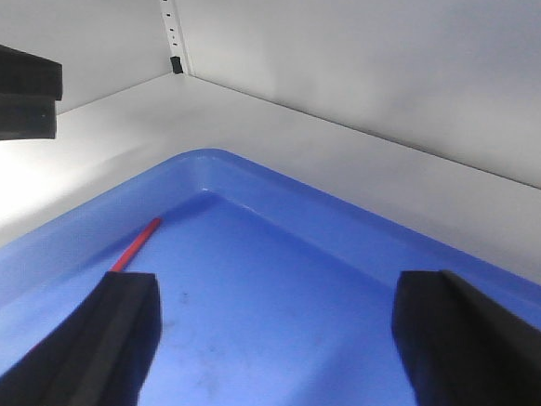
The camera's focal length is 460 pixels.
Q: Straight-line distance, pixel column 66, row 385 to pixel column 489, row 246, in cm?
A: Estimated: 29.8 centimetres.
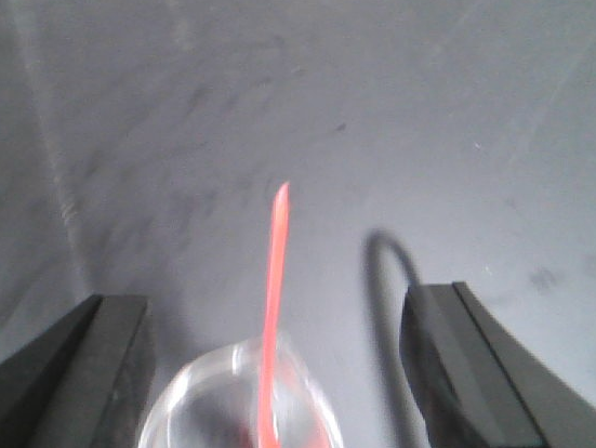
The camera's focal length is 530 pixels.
Q: Straight-line distance, pixel column 515, row 127 to pixel column 506, row 396, in cm?
A: Estimated: 22.5 centimetres.
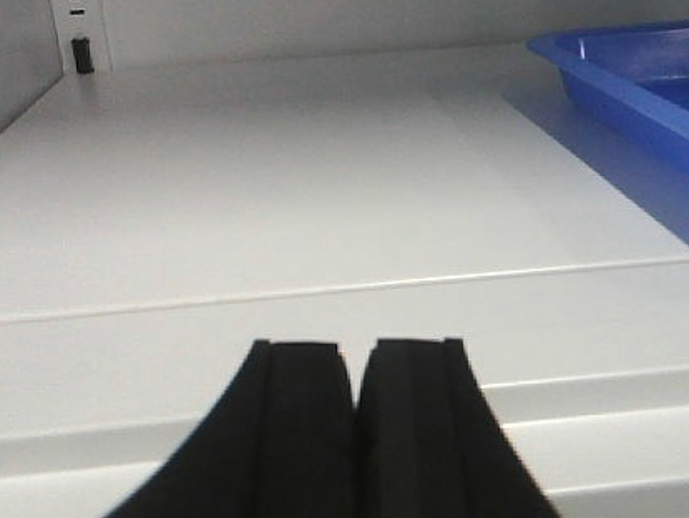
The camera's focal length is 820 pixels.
Q: Straight-line distance, pixel column 422, row 354 to pixel column 281, row 276, in cm?
A: Estimated: 14.1 centimetres.
